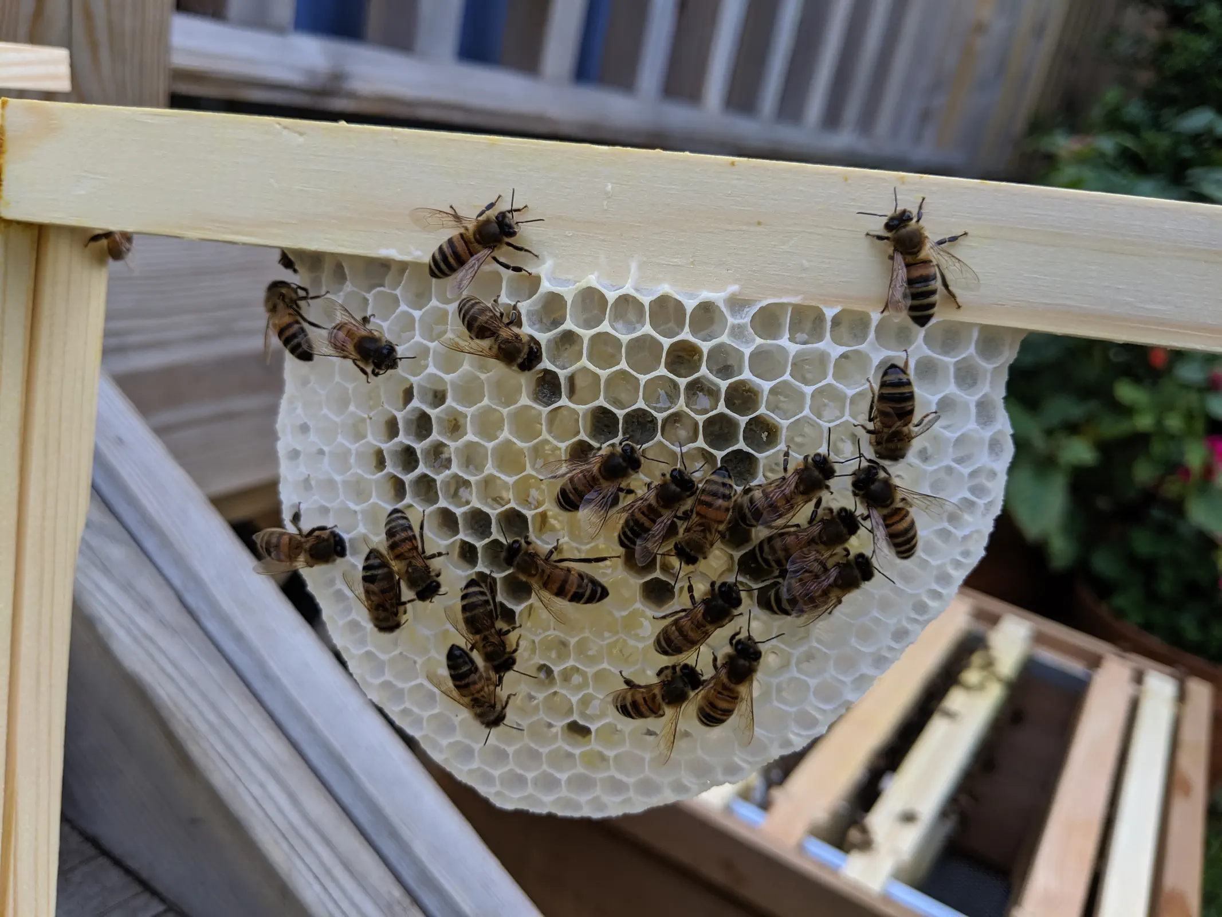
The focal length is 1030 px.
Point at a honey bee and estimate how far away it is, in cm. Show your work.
Position in the image: (918, 264)
Edge pixels: (895, 192), (932, 317)
Span in pixels = sqrt((932 - 895)^2 + (317 - 192)^2) = 130 px
Actual span ≈ 1.5 cm
Distance = focal length * actual span / span in pixels = 1030 * 1.5 / 130 = 11.9 cm
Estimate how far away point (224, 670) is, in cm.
16.7
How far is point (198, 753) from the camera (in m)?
0.158
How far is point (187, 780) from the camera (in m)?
0.160
